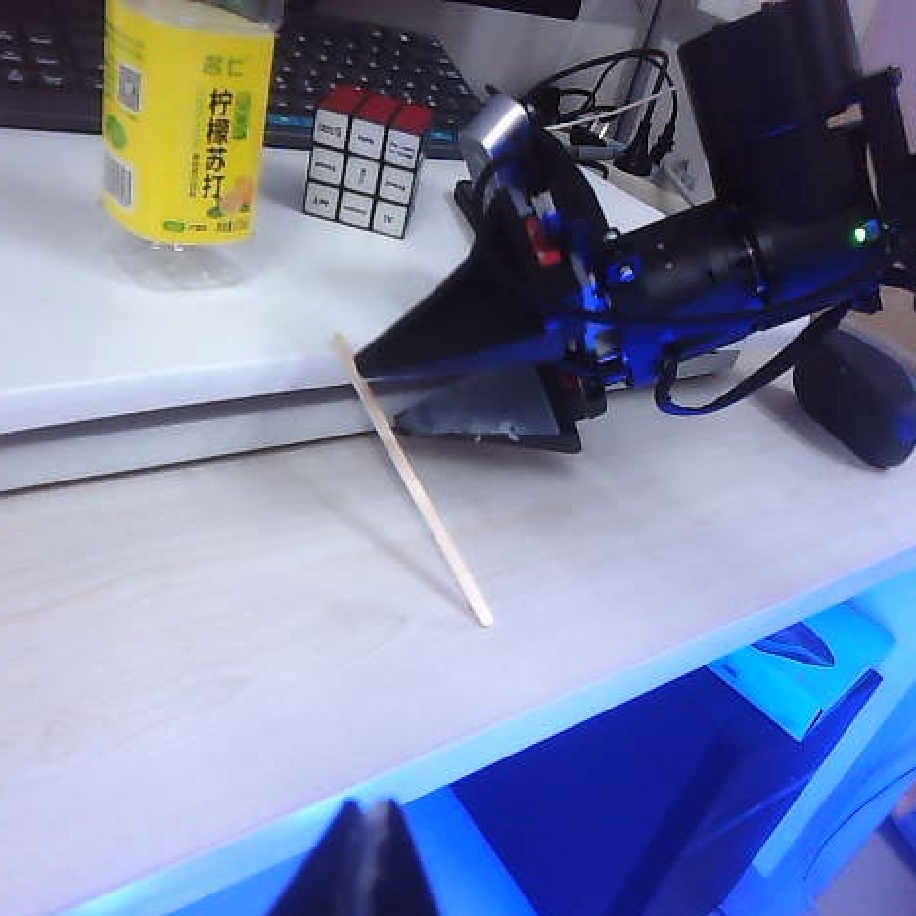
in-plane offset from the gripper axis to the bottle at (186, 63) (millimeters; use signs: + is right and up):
[-95, 52]
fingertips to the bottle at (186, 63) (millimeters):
315
